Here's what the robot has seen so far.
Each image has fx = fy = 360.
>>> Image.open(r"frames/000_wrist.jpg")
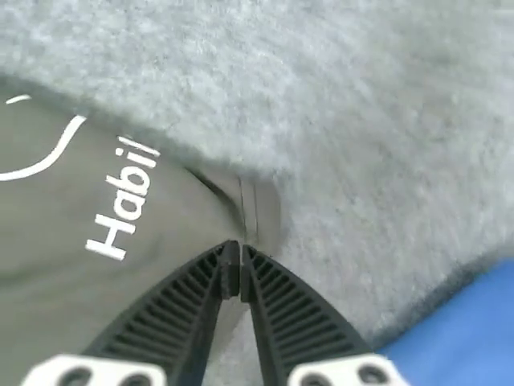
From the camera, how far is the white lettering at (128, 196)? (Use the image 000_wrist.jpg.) roughly 157 millimeters
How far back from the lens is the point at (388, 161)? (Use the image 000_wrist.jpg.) roughly 194 millimeters
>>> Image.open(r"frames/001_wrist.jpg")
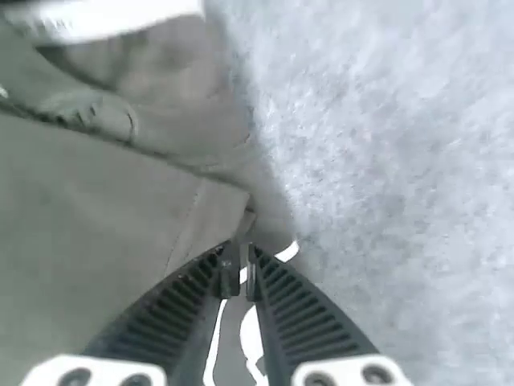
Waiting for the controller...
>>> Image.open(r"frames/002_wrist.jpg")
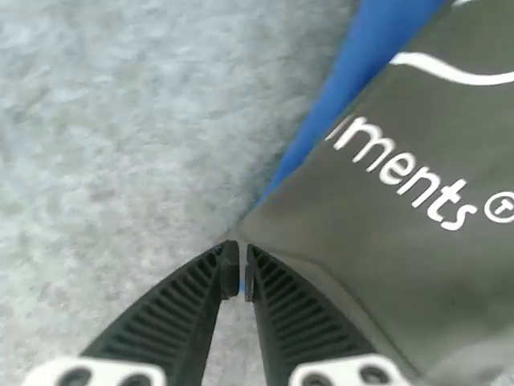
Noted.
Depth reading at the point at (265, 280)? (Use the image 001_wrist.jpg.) roughly 110 millimeters
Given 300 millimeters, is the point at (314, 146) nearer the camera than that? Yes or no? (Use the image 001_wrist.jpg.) yes
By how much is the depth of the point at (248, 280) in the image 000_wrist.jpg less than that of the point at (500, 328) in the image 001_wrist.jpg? 78 millimeters
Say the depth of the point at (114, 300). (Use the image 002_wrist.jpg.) roughly 196 millimeters
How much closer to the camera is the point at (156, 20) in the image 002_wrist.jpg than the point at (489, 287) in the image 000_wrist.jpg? 45 millimeters
